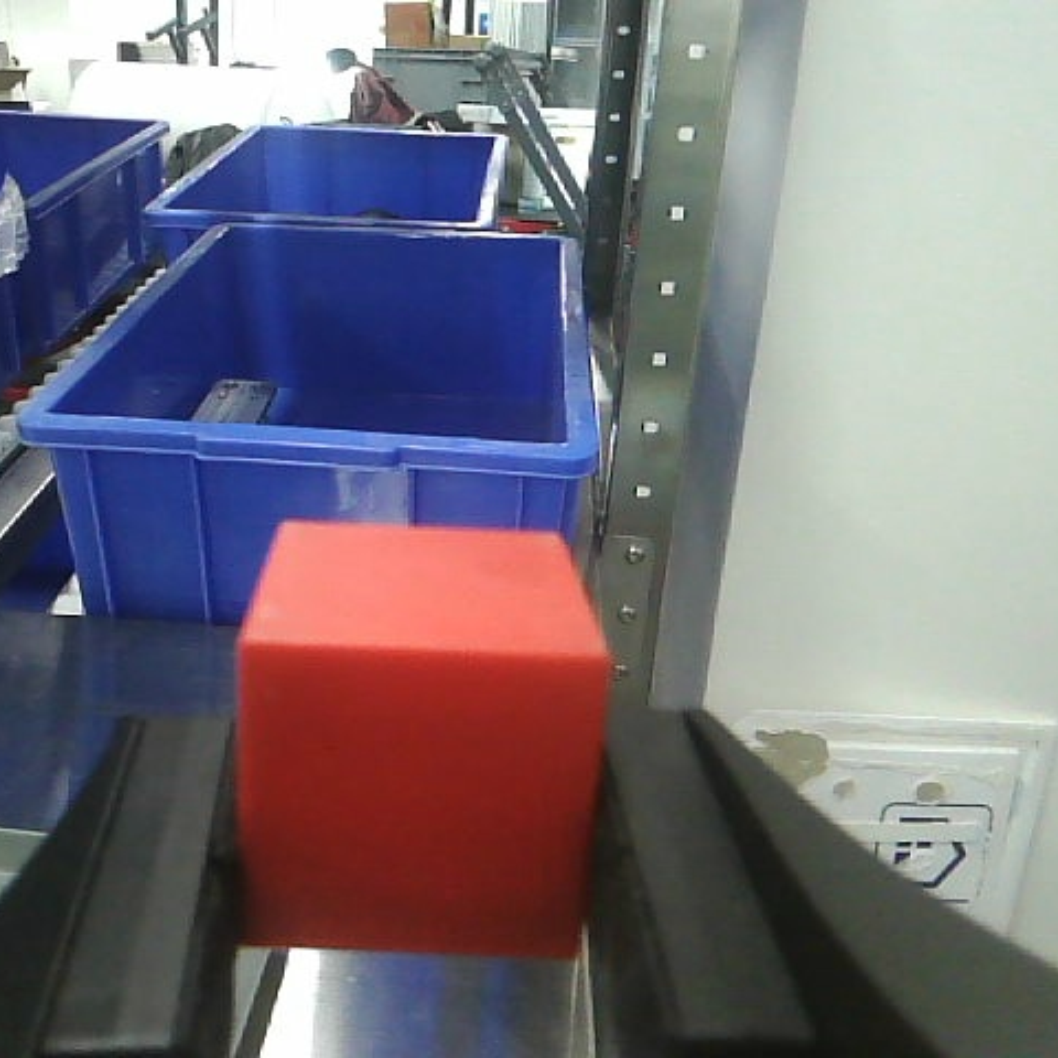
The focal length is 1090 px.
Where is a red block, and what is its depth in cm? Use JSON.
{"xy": [426, 666], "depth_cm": 9.3}
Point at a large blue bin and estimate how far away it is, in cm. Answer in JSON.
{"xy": [84, 170], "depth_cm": 119.7}
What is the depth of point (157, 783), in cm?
9.7
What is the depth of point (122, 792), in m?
0.095
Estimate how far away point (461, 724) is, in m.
0.095
